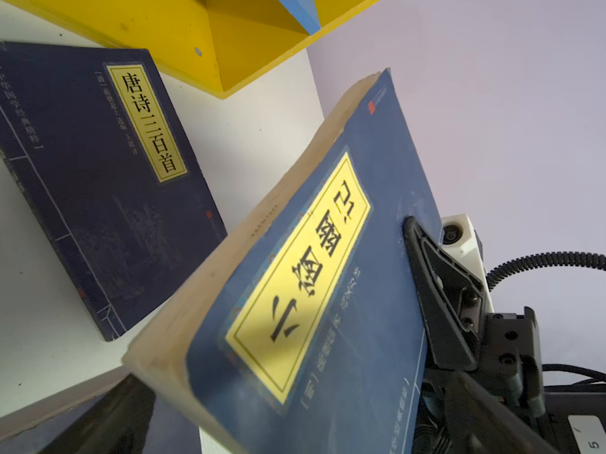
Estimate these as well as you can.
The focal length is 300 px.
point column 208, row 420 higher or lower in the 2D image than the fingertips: Lower.
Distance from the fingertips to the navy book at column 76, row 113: 23.2cm.
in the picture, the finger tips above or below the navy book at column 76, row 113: Below.
